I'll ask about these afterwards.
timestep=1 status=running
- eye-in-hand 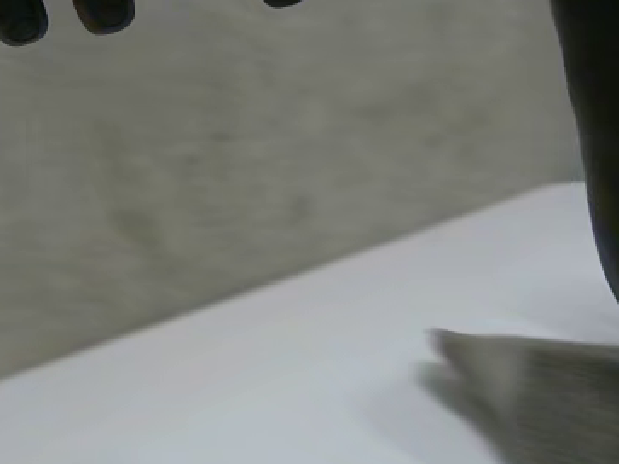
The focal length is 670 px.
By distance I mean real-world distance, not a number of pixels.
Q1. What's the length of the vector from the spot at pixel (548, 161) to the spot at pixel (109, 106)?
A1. ~0.618 m

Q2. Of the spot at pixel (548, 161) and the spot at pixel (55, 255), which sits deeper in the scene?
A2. The spot at pixel (548, 161) sits farther back.

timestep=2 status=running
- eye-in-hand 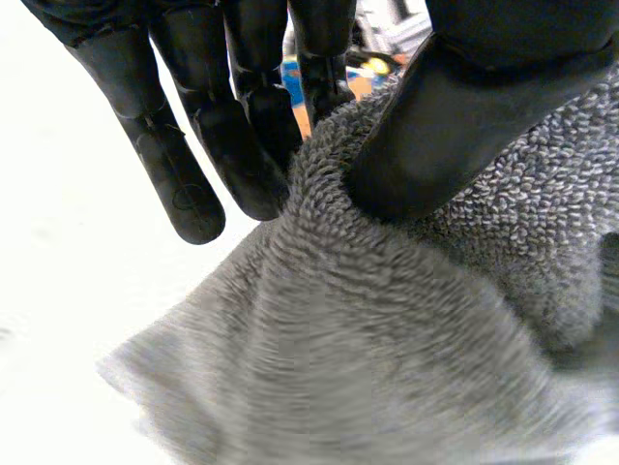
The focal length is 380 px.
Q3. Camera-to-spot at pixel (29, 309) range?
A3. It's about 0.509 m away.

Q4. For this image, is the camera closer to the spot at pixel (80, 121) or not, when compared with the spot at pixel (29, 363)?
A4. No.

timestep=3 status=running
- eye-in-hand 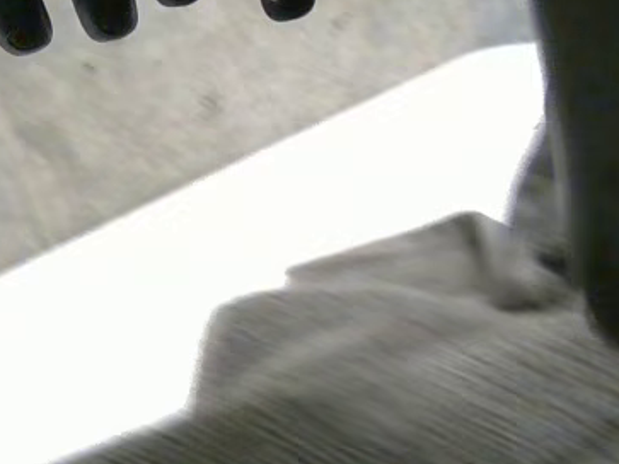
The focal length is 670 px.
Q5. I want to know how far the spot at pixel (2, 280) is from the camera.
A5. 0.615 m.

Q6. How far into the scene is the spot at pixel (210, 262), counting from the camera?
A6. 0.514 m or so.

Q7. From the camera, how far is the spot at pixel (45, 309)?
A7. Maybe 0.523 m.

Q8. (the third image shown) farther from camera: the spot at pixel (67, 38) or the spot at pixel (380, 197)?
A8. The spot at pixel (67, 38) is further.

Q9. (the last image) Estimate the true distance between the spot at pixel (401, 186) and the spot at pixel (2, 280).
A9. Around 0.375 m, point to point.

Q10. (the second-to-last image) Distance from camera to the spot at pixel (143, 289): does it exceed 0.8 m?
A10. No.

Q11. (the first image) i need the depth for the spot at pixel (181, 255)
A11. Somewhere near 0.672 m.

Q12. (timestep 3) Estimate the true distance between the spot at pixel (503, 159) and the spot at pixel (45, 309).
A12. Just about 0.378 m.

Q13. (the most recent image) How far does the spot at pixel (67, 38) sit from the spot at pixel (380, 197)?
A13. I'd say 0.346 m.

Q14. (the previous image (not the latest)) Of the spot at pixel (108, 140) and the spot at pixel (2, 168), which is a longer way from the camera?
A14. The spot at pixel (108, 140), by depth.

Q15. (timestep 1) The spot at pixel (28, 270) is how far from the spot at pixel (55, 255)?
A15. The distance is about 0.027 m.

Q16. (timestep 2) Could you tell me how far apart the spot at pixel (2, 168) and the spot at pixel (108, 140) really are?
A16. Just about 0.187 m.

